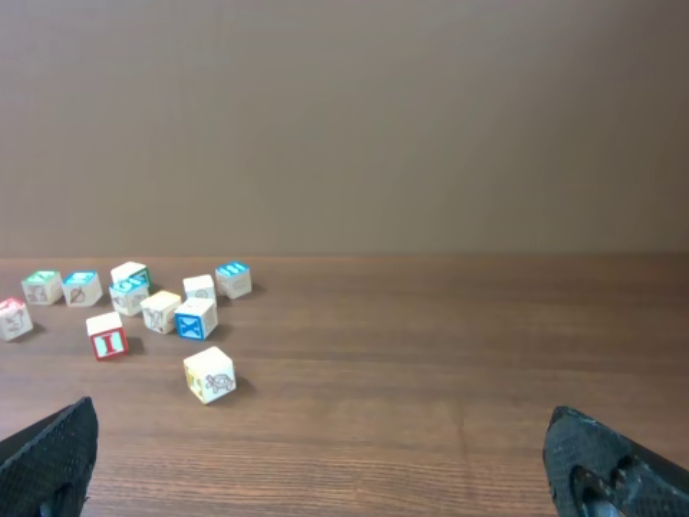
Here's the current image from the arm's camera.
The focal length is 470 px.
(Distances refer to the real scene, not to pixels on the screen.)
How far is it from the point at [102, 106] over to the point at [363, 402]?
48cm

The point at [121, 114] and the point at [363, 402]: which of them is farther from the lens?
The point at [121, 114]

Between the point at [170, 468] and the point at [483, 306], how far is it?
35cm

